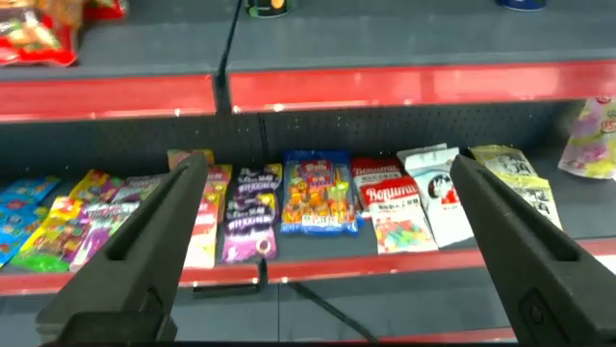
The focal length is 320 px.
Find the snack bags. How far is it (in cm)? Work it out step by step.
Location: (313, 188)
Opposite edges: (283, 192), (352, 192)
Size in pixels = 352 - 283 = 69 px
Actual size ≈ 15.5 cm
Distance from the camera = focal length · actual size / size in pixels = 320 · 15.5 / 69 = 71.9 cm
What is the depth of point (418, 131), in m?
0.79
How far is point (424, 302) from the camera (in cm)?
97.1
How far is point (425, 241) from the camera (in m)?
0.65
